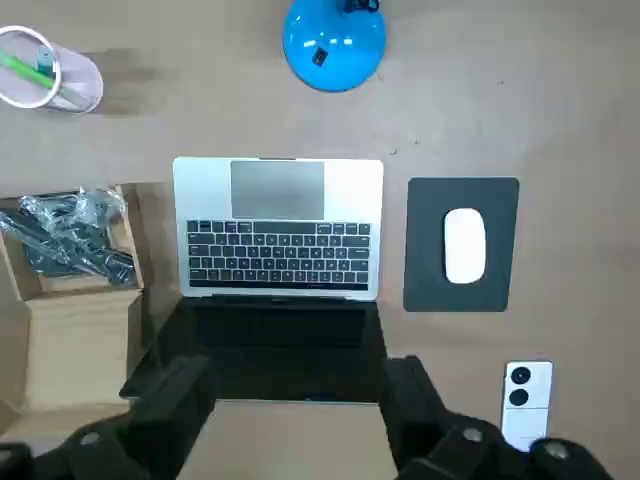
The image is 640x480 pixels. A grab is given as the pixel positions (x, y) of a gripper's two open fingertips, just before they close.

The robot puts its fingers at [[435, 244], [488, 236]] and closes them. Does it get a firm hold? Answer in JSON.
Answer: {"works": true}

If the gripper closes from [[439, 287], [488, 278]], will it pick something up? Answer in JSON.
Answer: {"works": false, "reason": "slips"}

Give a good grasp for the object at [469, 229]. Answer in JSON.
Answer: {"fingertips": [[436, 247], [487, 244]]}

